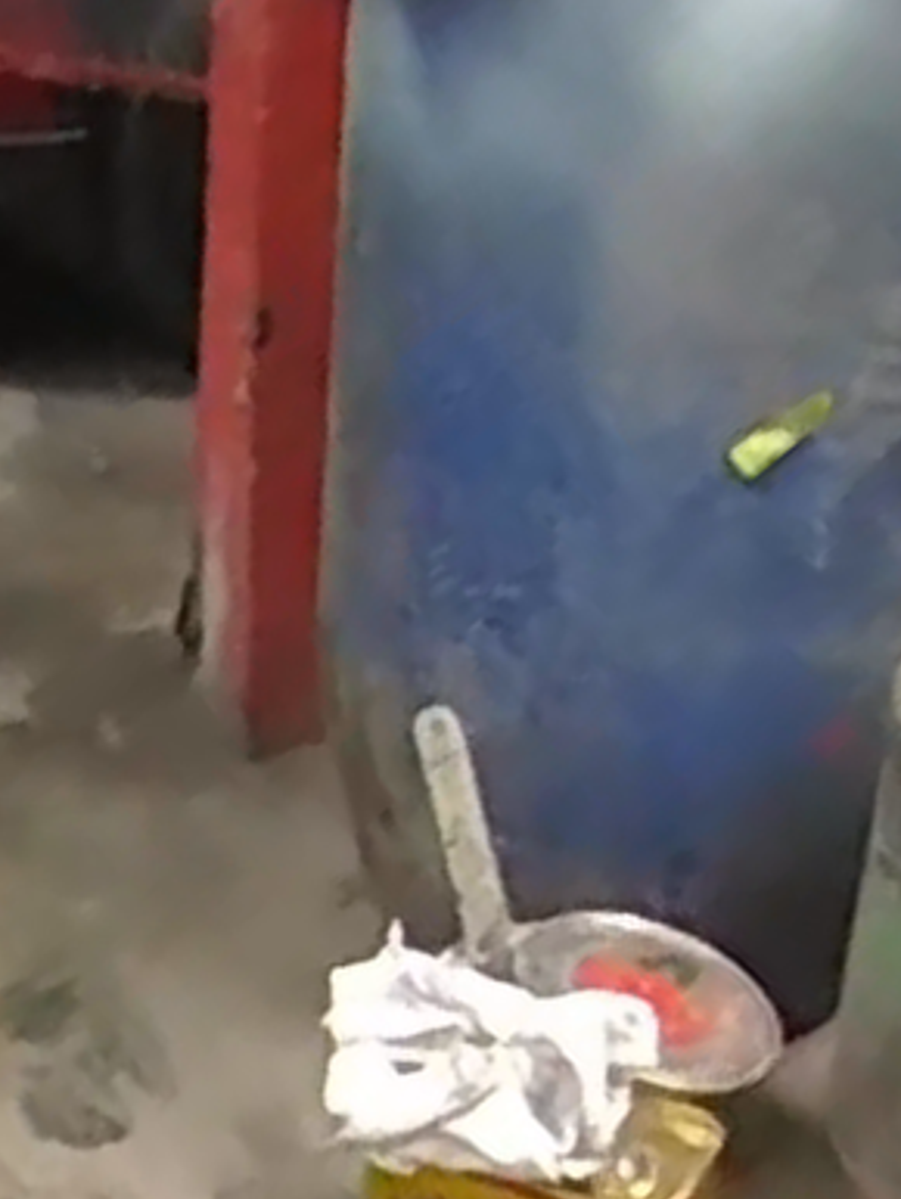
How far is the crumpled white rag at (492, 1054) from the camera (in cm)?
127.4
